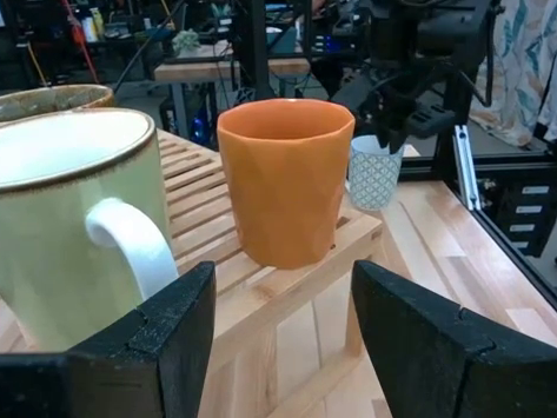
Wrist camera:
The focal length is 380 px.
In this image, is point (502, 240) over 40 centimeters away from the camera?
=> Yep.
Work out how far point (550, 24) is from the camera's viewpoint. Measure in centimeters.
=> Depth: 314.8 centimeters.
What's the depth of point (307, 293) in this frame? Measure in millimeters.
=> Close to 273 millimeters.
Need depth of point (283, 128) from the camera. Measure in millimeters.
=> The depth is 277 millimeters.
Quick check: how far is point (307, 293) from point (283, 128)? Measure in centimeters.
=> Just about 11.9 centimeters.
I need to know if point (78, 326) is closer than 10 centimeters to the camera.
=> Nope.
